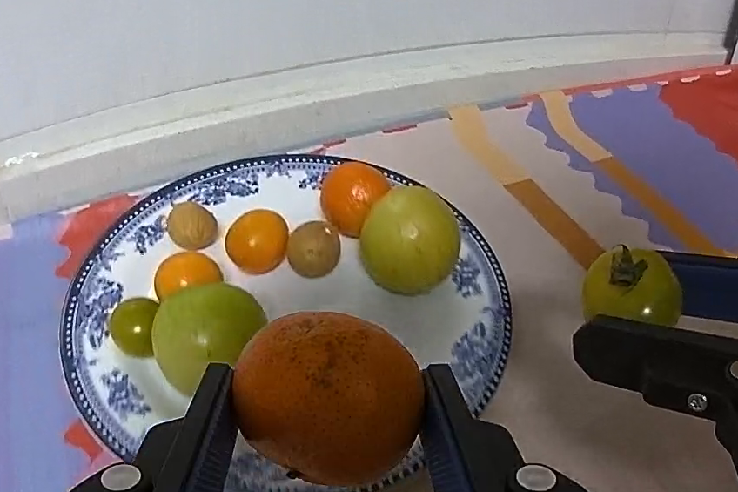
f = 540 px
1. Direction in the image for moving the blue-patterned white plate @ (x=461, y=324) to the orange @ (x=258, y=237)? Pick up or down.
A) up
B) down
A)
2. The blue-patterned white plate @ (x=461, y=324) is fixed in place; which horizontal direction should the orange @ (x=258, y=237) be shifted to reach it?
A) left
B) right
B)
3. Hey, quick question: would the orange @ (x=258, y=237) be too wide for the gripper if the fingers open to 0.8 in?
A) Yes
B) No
A)
